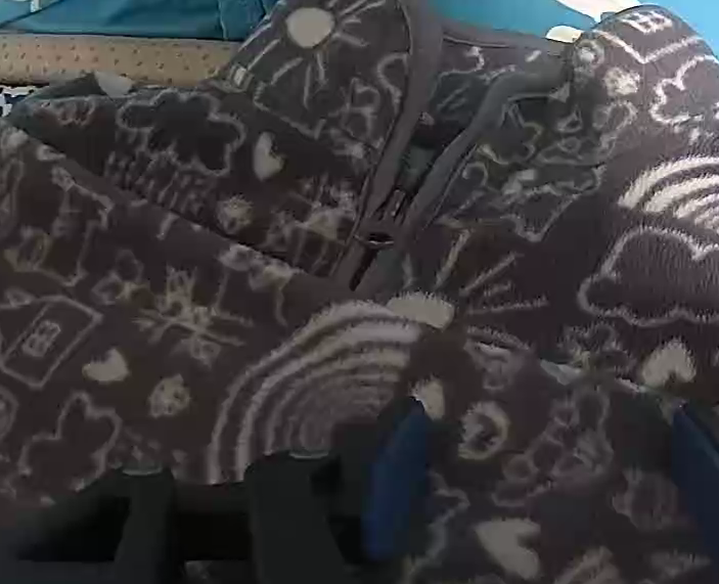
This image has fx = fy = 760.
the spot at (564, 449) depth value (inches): 5.9
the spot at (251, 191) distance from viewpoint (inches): 8.7
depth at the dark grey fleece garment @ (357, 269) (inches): 8.1
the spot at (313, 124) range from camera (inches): 8.8
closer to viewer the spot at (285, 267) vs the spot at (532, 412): spot at (532, 412)
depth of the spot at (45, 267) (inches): 8.4
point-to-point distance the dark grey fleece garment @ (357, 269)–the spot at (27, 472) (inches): 4.0
